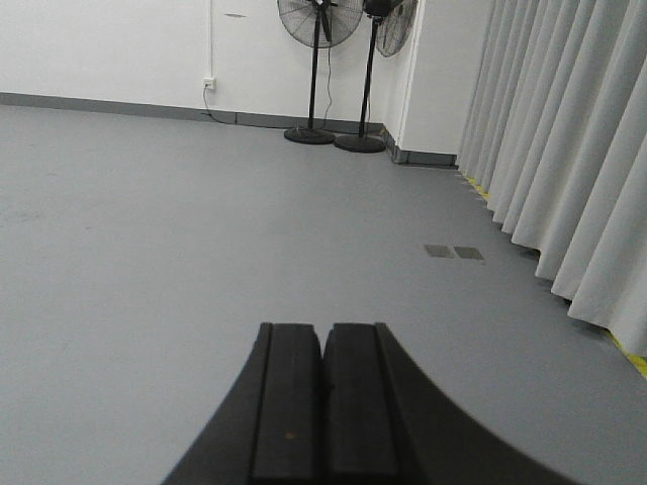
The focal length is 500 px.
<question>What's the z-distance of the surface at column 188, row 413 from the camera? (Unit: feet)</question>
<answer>4.2 ft</answer>
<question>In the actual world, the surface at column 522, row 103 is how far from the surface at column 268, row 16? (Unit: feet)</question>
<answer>6.9 ft</answer>
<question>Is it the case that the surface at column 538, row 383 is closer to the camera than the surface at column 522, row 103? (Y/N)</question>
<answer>Y</answer>
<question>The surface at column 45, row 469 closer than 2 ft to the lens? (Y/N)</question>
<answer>N</answer>
